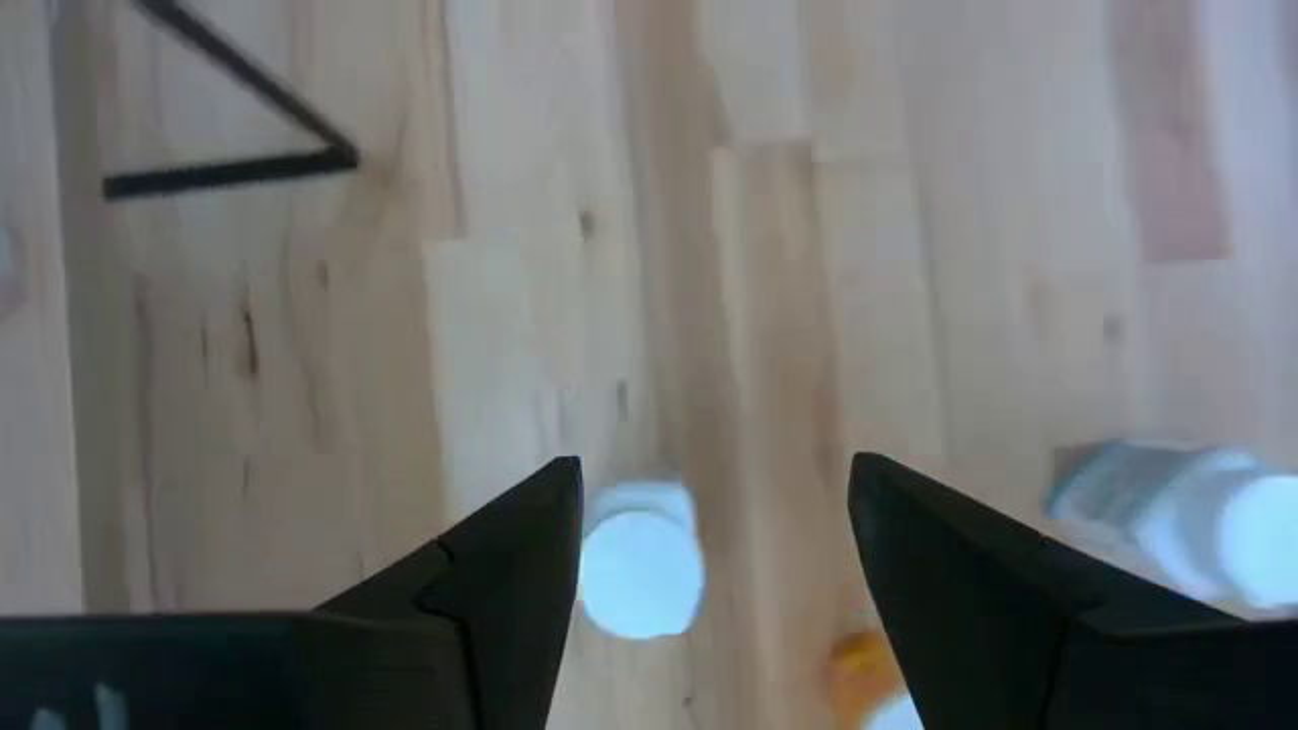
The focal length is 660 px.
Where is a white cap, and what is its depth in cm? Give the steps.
Pixel: (641, 554)
Edge pixels: (641, 512), (641, 637)
Size in the image = 637 - 512 = 125 px
True size ≈ 3.8 cm
Depth = focal length × true size / size in the image = 660 × 3.8 / 125 = 20.1 cm
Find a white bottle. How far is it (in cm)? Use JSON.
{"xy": [1187, 503], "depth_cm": 20.9}
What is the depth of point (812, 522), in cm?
27.8
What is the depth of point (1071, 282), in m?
0.282
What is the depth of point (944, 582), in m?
0.076
